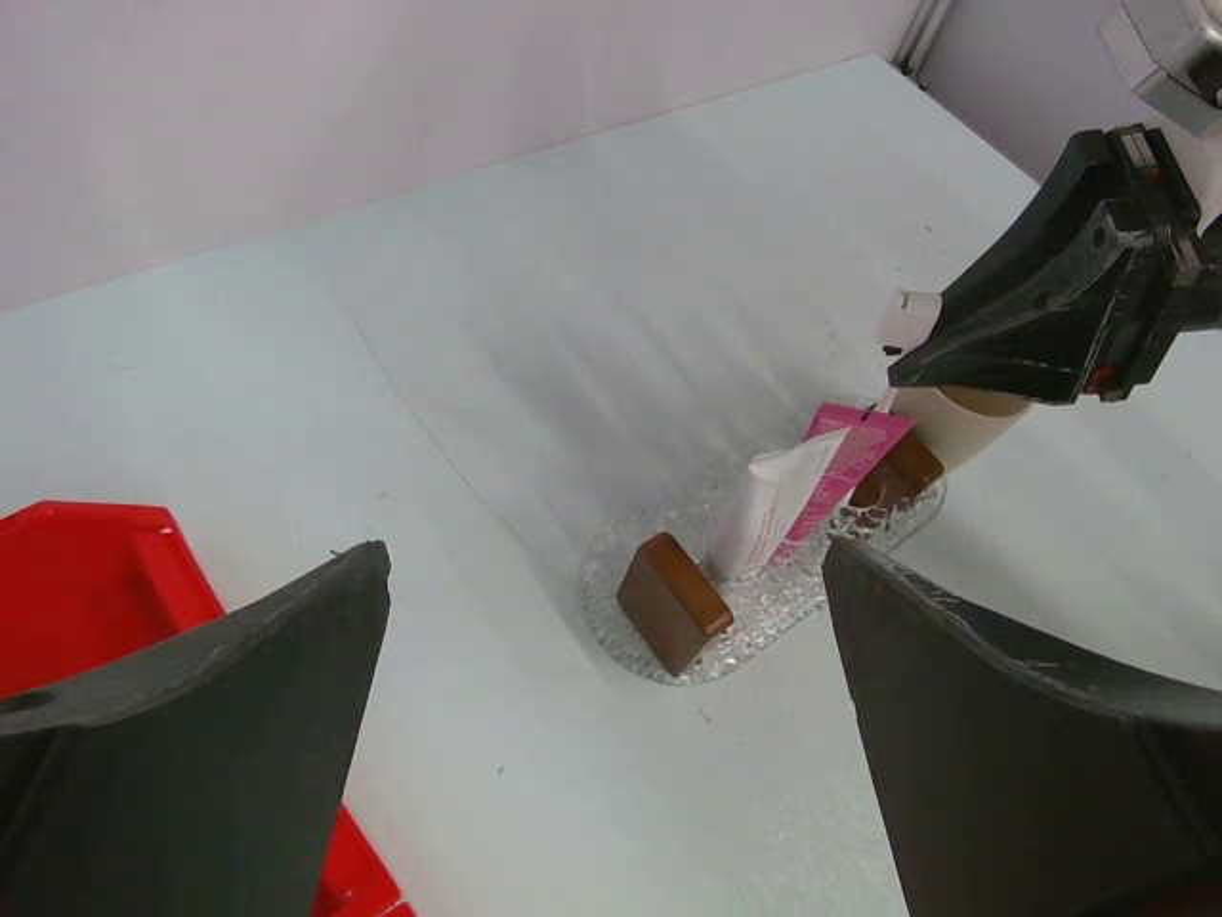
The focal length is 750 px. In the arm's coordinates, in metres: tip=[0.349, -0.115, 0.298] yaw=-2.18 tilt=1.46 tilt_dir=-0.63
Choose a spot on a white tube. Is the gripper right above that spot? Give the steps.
White tube: at (778, 482)
Where the gripper would land: (541, 794)
Gap right in the picture ≈ 0.093 m
Gap up in the picture ≈ 0.105 m
Picture right, in the arm's axes = (cos(yaw), sin(yaw)) = (cos(-2.18), sin(-2.18)) = (-0.572, -0.820)
Picture up, in the arm's axes = (-sin(yaw), cos(yaw)) = (0.820, -0.572)
Move = gap right × picture right + gap up × picture up = 0.093 × (-0.572, -0.820) + 0.105 × (0.820, -0.572) = (0.033, -0.136) m
New position = tip + move = (0.349, -0.115) + (0.033, -0.136) = (0.382, -0.251) m
Length of the move = √(0.033² + (-0.136)²) = 0.140 m
Lined up (within 0.02 m)? 0.140 ≥ 0.02, so no
